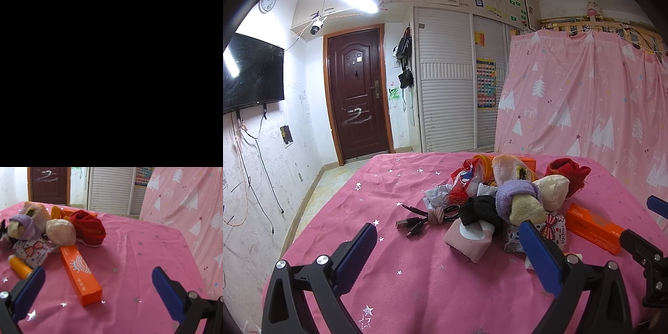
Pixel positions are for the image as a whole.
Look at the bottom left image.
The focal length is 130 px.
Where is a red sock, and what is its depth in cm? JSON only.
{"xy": [90, 229], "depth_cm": 19.4}
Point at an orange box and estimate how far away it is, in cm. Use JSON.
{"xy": [80, 272], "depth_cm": 14.6}
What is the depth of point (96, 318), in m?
0.115
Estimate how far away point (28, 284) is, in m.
0.075
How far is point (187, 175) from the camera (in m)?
0.961
